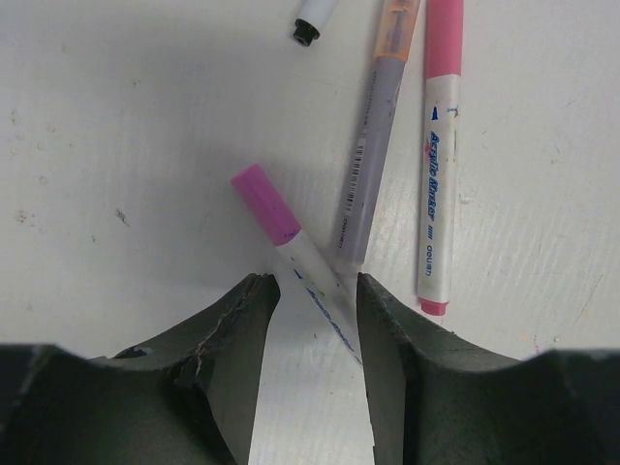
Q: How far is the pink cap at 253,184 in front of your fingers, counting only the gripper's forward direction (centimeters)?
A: 2.2 centimeters
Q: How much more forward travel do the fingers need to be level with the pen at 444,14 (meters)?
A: 0.064 meters
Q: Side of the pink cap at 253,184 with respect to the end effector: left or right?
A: left
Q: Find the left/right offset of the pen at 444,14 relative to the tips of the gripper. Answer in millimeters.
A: 46 millimeters to the right
